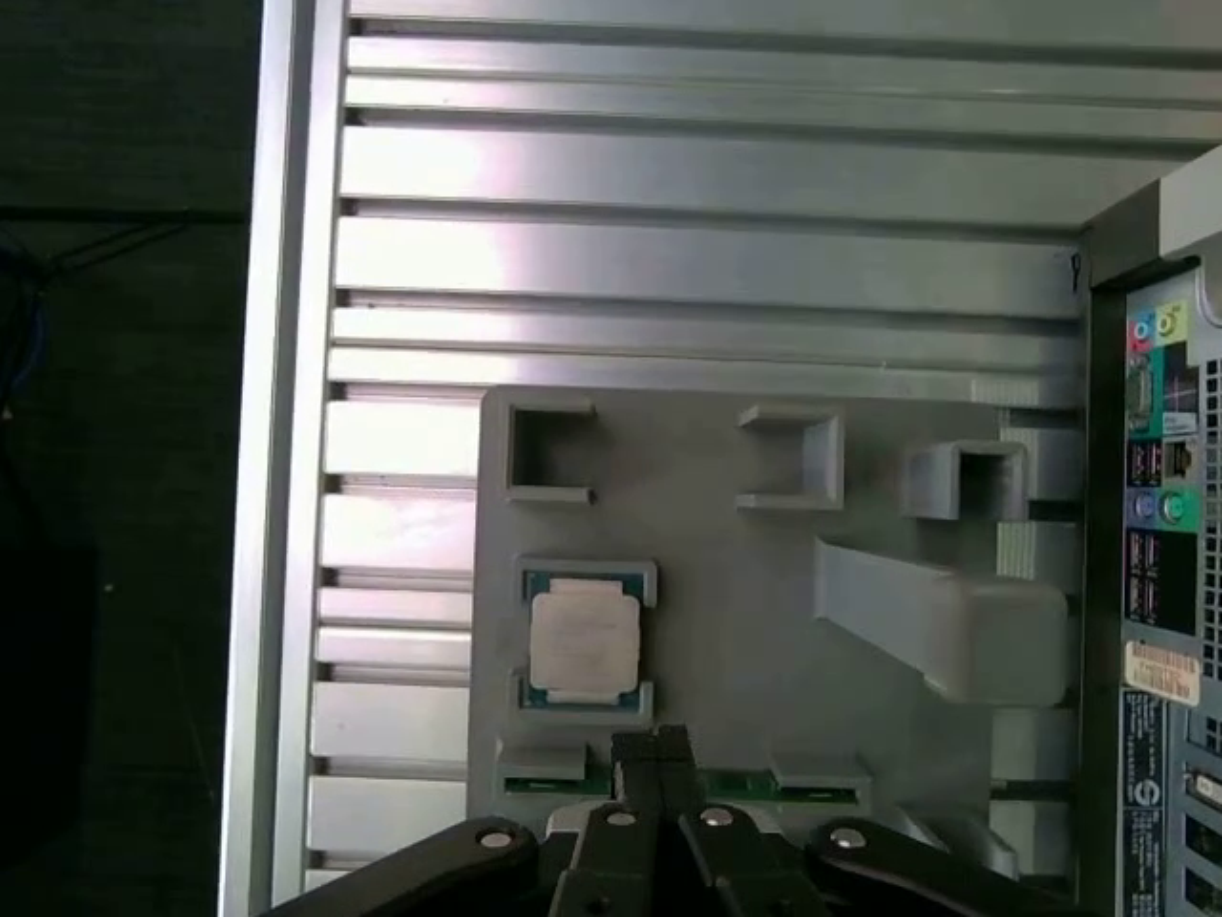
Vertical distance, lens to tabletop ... 32.1 cm
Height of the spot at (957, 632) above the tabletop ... 14.0 cm
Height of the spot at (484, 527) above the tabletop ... 0.0 cm
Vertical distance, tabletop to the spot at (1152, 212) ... 5.2 cm
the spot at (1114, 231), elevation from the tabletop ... 3.1 cm
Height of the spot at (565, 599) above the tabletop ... 1.7 cm
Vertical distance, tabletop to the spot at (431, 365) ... 0.0 cm
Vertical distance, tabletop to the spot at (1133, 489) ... 2.0 cm
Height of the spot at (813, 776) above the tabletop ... 2.1 cm
